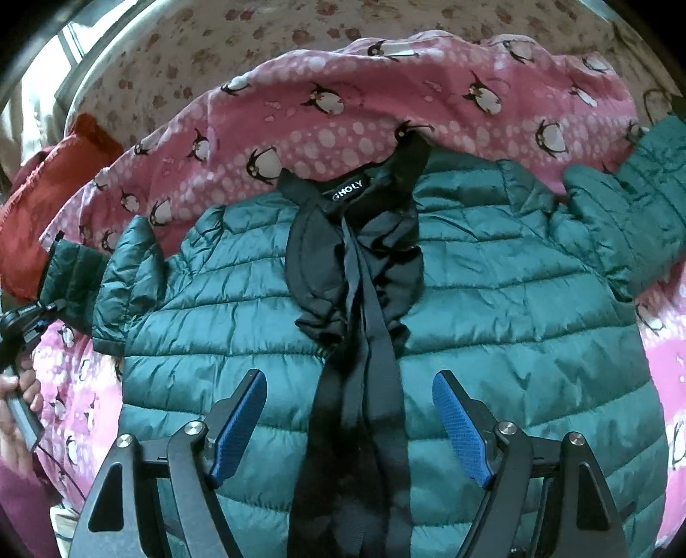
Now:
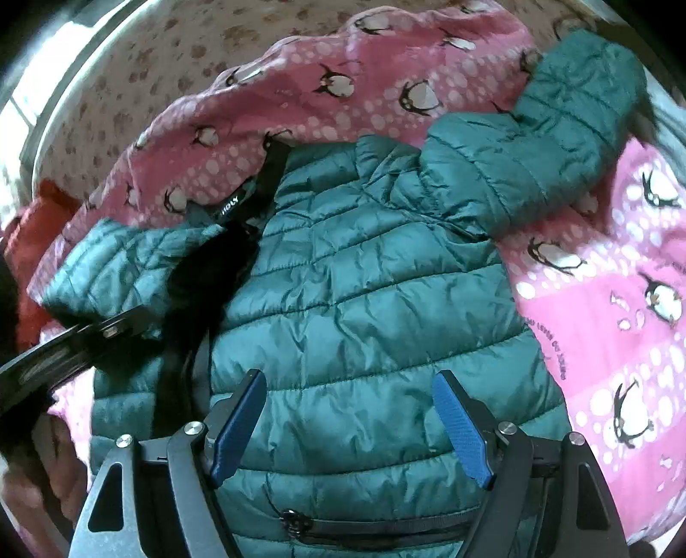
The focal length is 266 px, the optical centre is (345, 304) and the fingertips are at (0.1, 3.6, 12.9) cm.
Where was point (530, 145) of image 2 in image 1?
[642, 219]
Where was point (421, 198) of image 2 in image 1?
[590, 251]
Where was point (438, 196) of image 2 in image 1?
[603, 255]
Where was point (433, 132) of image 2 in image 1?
[581, 185]
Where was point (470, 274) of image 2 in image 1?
[626, 329]
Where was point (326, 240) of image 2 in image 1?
[505, 266]
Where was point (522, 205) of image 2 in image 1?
[647, 277]
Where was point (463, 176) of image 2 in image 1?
[619, 241]
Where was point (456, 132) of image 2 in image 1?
[600, 192]
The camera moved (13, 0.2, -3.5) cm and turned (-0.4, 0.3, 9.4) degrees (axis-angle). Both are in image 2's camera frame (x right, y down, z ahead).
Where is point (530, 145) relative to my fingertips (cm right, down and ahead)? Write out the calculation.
Match in image 1: (642, 219)
Lens distortion: too large to triangulate
Depth by eye ~ 16.8 cm
Right of the camera ~ 17.1 cm
Down from the camera ~ -14.7 cm
From the fingertips = (right, down, depth) - fingertips = (17.1, -14.7, 16.8) - (0.1, 3.6, 12.9) = (17.0, -18.3, 3.9) cm
Between the fingers? no
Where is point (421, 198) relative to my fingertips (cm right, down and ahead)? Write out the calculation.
Match in image 1: (590, 251)
Lens distortion: too large to triangulate
Depth by eye ~ 17.6 cm
Right of the camera ~ 5.5 cm
Down from the camera ~ -7.7 cm
From the fingertips = (right, down, depth) - fingertips = (5.5, -7.7, 17.6) - (0.1, 3.6, 12.9) = (5.4, -11.3, 4.7) cm
Between the fingers? no
